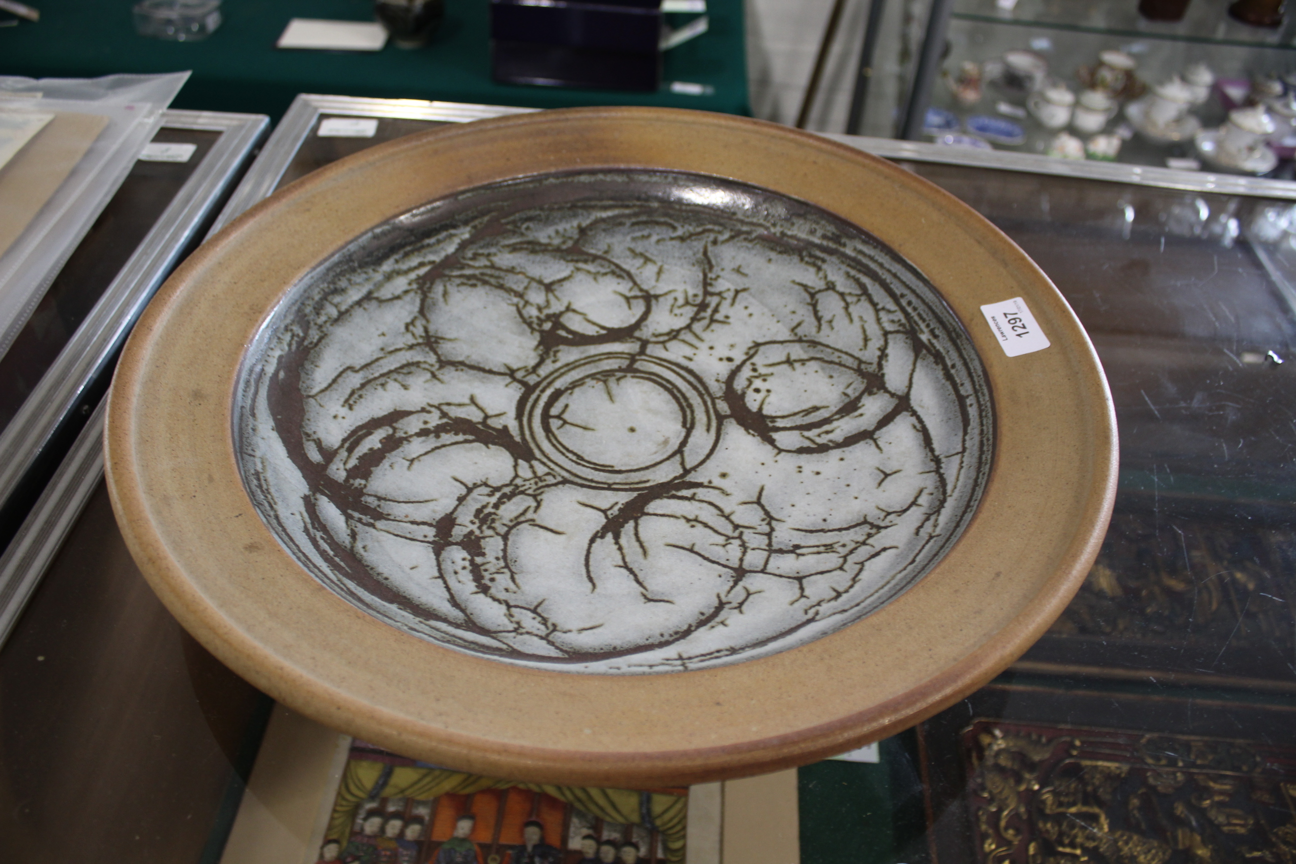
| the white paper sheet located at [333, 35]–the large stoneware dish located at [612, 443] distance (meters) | 0.619 |
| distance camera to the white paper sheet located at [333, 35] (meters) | 1.033 |
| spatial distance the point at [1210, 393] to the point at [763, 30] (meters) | 0.878 |
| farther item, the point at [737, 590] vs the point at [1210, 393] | point at [1210, 393] |
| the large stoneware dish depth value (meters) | 0.570 |
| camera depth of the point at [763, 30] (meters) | 1.391 |
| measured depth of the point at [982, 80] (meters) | 1.164 |
